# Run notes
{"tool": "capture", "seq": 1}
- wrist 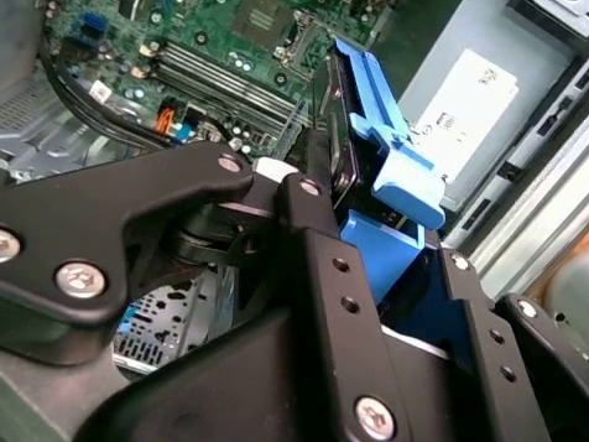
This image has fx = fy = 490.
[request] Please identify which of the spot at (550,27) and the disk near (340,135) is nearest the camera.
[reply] Should be the disk near (340,135).
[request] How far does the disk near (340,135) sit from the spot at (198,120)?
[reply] My estimate is 0.30 m.
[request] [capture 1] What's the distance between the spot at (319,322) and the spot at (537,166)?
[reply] I'd say 0.28 m.
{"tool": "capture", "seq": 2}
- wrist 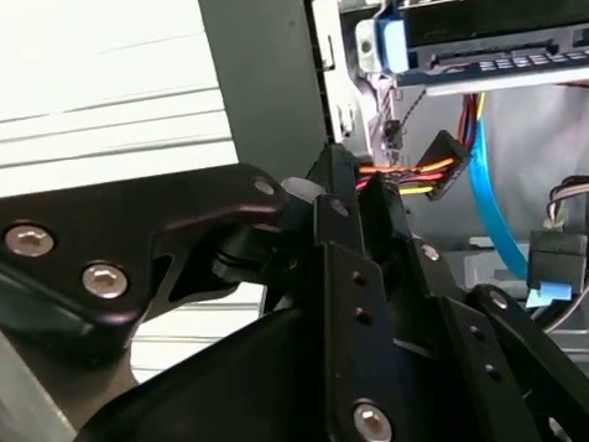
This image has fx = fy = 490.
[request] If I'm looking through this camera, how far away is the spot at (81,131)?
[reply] Depth: 0.41 m.
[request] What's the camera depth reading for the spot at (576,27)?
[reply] The camera is 0.15 m from the spot at (576,27).
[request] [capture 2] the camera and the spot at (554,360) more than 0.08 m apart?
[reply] yes
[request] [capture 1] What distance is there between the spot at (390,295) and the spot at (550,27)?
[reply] They're about 0.22 m apart.
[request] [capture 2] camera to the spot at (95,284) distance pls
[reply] Roughly 0.07 m from the viewpoint.
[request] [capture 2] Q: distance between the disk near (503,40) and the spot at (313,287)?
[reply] About 0.12 m.
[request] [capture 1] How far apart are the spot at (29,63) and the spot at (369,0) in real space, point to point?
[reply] Straight line: 0.29 m.
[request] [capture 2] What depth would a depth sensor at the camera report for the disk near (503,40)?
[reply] The disk near (503,40) sits about 0.16 m away.
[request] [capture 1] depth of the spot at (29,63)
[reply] Approximately 0.42 m.
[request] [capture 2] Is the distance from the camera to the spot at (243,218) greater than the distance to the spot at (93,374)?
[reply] yes
